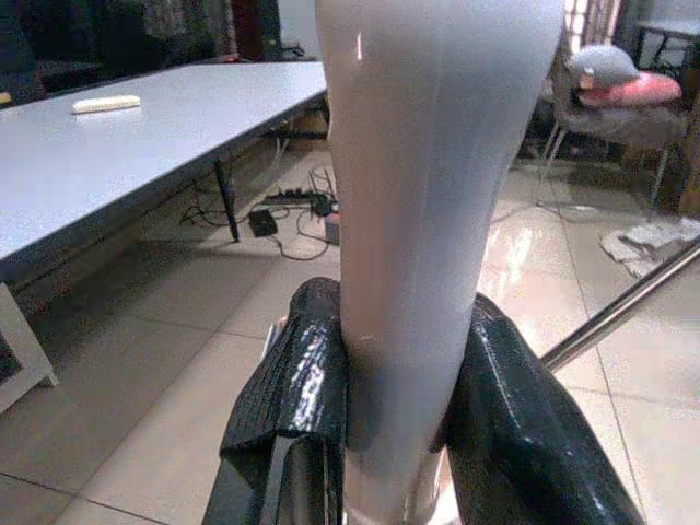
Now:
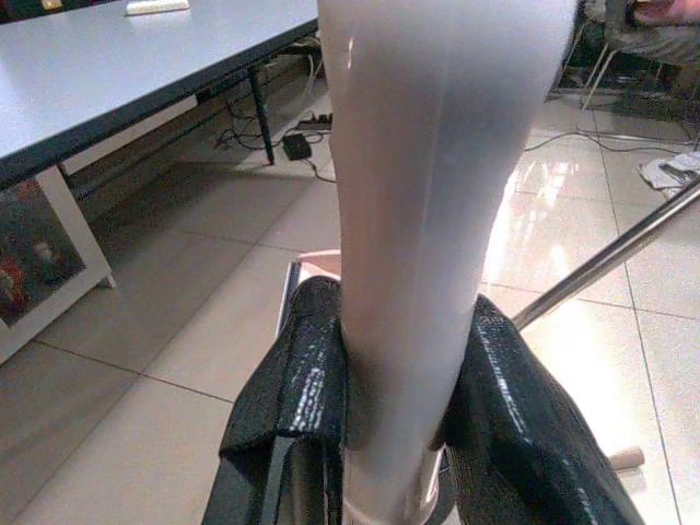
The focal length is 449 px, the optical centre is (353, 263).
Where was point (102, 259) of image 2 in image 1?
[42, 357]
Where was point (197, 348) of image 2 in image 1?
[145, 458]
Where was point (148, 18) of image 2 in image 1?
[98, 116]
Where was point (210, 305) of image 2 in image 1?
[163, 404]
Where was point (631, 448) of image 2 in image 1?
out of view
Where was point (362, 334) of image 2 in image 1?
on the gripper
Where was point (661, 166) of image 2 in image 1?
[620, 238]
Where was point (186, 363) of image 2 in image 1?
[131, 478]
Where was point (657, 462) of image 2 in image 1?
out of view
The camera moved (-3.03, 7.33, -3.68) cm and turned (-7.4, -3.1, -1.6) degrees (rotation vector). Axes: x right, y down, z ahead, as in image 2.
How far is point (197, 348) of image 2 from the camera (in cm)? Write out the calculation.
Match in image 1: (145, 458)
Lens distortion: small
With the camera's turn undone = (145, 458) rotated by (7.4, 3.1, 1.6) degrees = (178, 384)
Parallax in y = 384 - 348 = 36 px
Pixels from centre = 384 - 263 = 121 px
Depth = (focal length * move down - pixels from centre * move ahead) / parallax = (449 * 7.33 - 121 * (-3.68)) / 36 = (3291.17 - (-445.28)) / 36 = 3736.45 / 36 = 103.8 cm
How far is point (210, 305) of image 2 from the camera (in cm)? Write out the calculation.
Match in image 1: (163, 404)
Lens distortion: small
With the camera's turn undone = (163, 404) rotated by (7.4, 3.1, 1.6) degrees = (193, 336)
Parallax in y = 336 - 305 = 31 px
Pixels from centre = 336 - 263 = 73 px
Depth = (focal length * move down - pixels from centre * move ahead) / parallax = (449 * 7.33 - 73 * (-3.68)) / 31 = (3291.17 - (-268.64)) / 31 = 3559.81 / 31 = 114.8 cm
